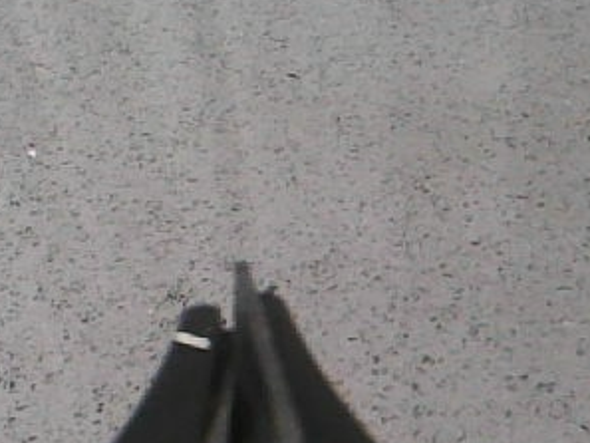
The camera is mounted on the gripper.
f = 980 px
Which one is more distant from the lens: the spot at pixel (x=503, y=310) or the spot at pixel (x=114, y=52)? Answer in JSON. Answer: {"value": "spot at pixel (x=114, y=52)"}
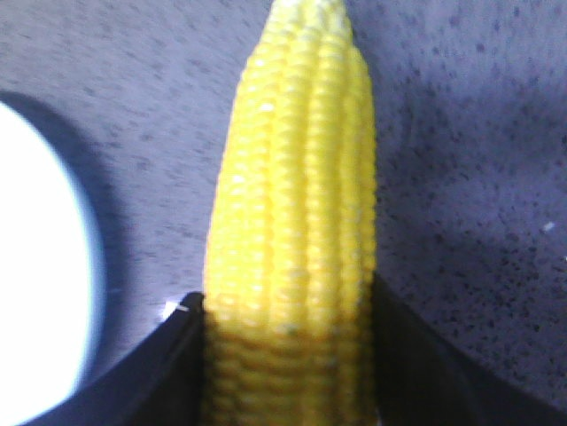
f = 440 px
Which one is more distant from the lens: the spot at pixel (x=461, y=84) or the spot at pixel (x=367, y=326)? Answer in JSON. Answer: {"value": "spot at pixel (x=461, y=84)"}
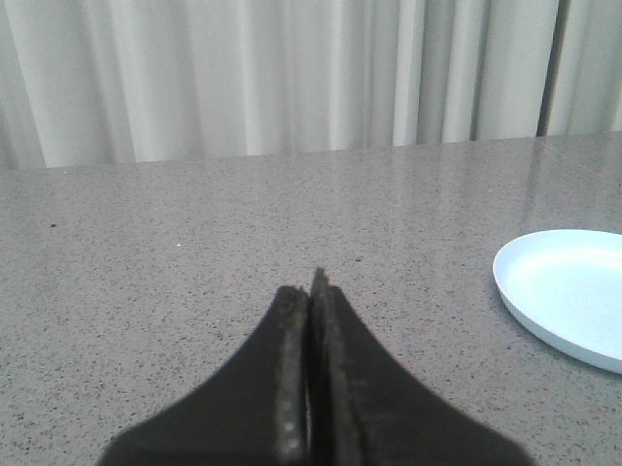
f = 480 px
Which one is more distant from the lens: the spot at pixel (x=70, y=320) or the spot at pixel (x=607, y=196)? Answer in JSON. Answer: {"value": "spot at pixel (x=607, y=196)"}
